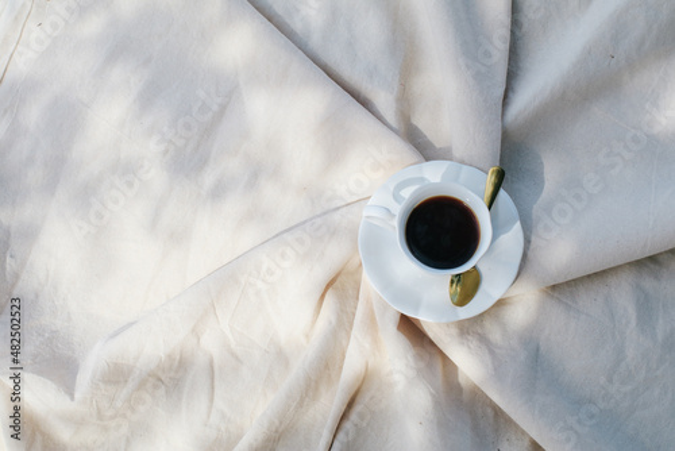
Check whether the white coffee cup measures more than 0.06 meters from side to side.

yes

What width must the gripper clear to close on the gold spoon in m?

0.023 meters

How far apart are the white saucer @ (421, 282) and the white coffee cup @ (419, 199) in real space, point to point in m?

0.079 meters

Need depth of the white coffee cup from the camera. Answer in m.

0.757 meters

